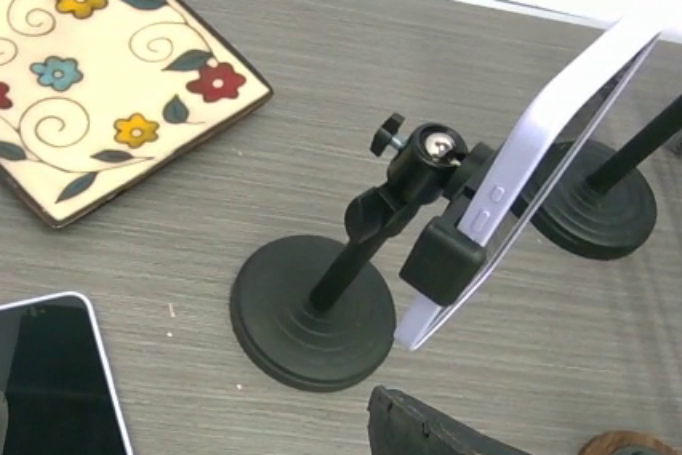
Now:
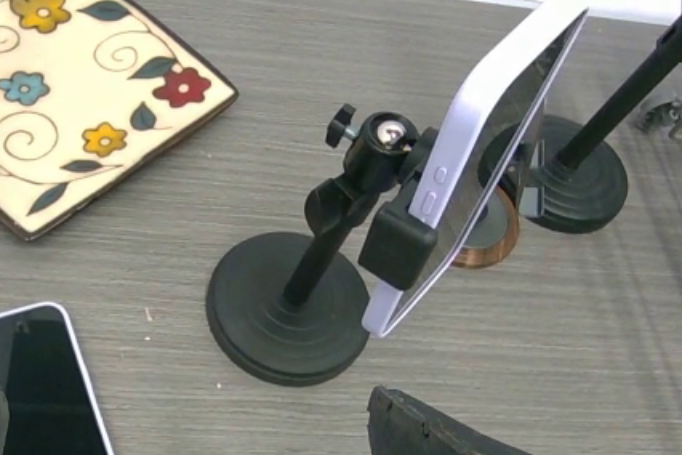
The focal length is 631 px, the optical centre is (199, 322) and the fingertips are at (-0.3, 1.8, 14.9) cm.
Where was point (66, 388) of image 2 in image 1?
[87, 380]
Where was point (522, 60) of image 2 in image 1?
[595, 81]
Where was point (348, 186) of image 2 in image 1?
[390, 196]
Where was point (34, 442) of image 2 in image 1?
[51, 433]
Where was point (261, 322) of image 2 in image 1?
[285, 325]
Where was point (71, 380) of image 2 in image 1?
[92, 372]
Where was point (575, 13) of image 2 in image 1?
[649, 37]
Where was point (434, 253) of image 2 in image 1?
[479, 271]
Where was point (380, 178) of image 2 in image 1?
[424, 191]
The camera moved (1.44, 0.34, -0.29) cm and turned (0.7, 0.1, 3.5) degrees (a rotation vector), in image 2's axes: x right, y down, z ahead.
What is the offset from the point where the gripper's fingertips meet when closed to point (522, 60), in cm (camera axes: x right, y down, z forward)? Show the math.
Match in image 1: (595, 81)
Lens distortion: small
With the camera's turn undone = (595, 81) rotated by (-0.7, -0.1, -3.5) degrees = (576, 67)
Shift in x = 576 − 522 = 54 px
Pixels from centre = 576 − 199 = 377 px
Depth = (focal length × move right − pixels from centre × move ahead) / shift = (631 × 1.44 − 377 × (-0.29)) / 54 = (908.64 − (-109.33)) / 54 = 1017.97 / 54 = 18.9 cm
Right of the camera ≈ 9.8 cm
Down from the camera ≈ -8.0 cm
From the fingertips = (right, down, depth) − fingertips = (9.8, -8.0, 18.9) − (-0.3, 1.8, 14.9) = (10.1, -9.8, 4.0) cm
Between the fingers? no
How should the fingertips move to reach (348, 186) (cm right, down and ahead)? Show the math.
Match in image 1: (390, 196)
Lens distortion: small
With the camera's turn undone = (390, 196) rotated by (-0.7, -0.1, -3.5) degrees = (381, 193)
Shift in x = 381 − 348 = 33 px
Pixels from centre = 381 − 199 = 182 px
Depth = (focal length × move right − pixels from centre × move ahead) / shift = (631 × 1.44 − 182 × (-0.29)) / 33 = (908.64 − (-52.78)) / 33 = 961.42 / 33 = 29.1 cm
Right of the camera = (x − centre x) × depth / focal length = (348 − 199) × 29.1 / 631 = 6.9 cm
Down from the camera = (y − centre y) × depth / focal length = (186 − 322) × 29.1 / 631 = -6.3 cm
From the fingertips = (right, down, depth) − fingertips = (6.9, -6.3, 29.1) − (-0.3, 1.8, 14.9) = (7.2, -8.1, 14.2) cm
Between the fingers? no
